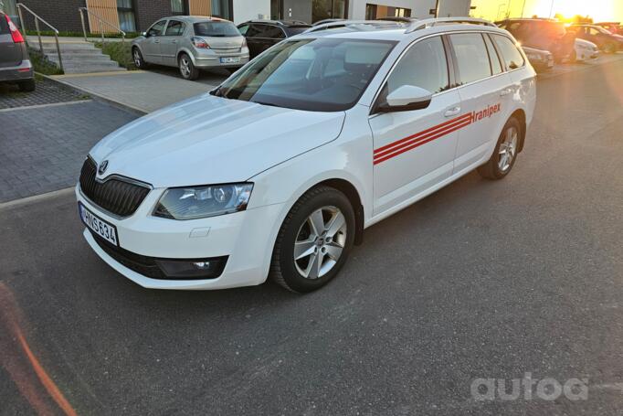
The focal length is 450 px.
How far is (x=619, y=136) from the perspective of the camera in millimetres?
7543

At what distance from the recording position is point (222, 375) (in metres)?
2.43

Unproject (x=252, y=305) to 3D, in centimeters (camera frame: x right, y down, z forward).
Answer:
(-39, 65, 301)

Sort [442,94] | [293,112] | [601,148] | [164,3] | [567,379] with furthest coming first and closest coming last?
[164,3]
[601,148]
[442,94]
[293,112]
[567,379]

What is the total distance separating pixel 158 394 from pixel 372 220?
6.22 ft

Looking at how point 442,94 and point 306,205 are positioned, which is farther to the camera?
point 442,94

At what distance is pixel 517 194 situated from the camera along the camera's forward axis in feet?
16.4

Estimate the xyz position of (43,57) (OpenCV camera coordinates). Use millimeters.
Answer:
(-7026, -3950, 11898)

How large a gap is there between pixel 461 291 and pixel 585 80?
586 inches

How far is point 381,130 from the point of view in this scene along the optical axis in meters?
3.25

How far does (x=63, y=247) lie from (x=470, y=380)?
325cm

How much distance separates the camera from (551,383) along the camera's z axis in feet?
7.75

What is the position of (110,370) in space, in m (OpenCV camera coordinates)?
(-1.09, 0.88, 2.45)

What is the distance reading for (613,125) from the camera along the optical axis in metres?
8.33

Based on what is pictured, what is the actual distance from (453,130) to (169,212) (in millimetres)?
2642

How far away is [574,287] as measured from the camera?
3211mm

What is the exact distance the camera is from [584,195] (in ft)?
16.3

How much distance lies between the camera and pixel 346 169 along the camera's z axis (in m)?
3.01

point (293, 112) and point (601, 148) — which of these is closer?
point (293, 112)

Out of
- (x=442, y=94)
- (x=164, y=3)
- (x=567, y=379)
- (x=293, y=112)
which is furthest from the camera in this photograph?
(x=164, y=3)

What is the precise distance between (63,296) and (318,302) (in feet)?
5.68

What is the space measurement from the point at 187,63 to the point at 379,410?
11188 mm

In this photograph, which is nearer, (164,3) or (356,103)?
(356,103)
